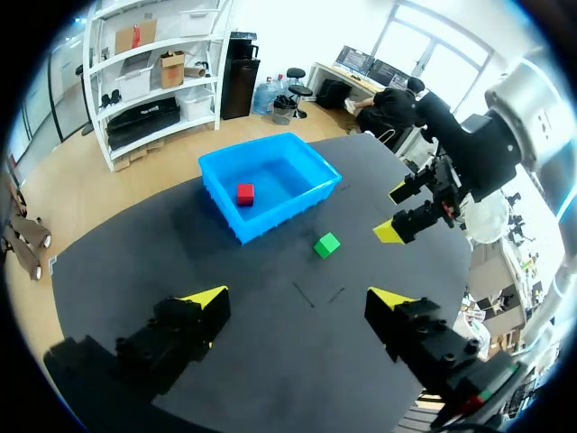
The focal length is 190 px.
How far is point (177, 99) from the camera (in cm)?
120.0
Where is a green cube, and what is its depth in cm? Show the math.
Pixel: (327, 244)
Edges: (318, 254), (334, 237)
Span in the image = √((334 - 318)² + (254 - 237)²) = 23 px
Physical span ≈ 4.2 cm
Distance = focal length · physical span / span in the image = 190 · 4.2 / 23 = 34.7 cm
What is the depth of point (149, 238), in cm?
25.6
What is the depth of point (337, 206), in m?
0.419
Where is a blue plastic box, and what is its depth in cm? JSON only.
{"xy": [291, 178], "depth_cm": 42.2}
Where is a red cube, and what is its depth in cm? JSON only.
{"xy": [245, 196], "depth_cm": 32.3}
